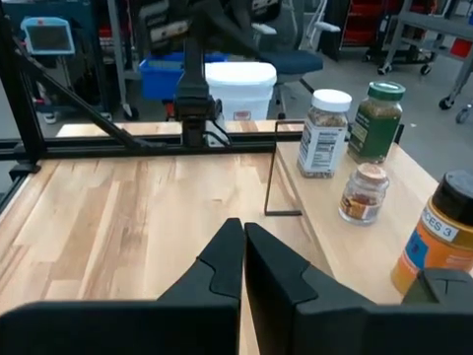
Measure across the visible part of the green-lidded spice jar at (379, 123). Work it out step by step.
Real size ≈ 5.4 cm
Endpoints: (356, 115), (396, 129)
Apparent size = √((396 − 356)² + (129 − 115)²) = 42 px
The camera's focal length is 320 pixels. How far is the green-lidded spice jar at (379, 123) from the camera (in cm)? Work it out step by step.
Depth = focal length × real size / apparent size = 320 × 5.4 / 42 = 41.1 cm
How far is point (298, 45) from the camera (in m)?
2.892
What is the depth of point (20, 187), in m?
0.647
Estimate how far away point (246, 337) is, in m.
0.398
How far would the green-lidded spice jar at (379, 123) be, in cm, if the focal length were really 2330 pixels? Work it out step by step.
Depth = focal length × real size / apparent size = 2330 × 5.4 / 42 = 299.6 cm
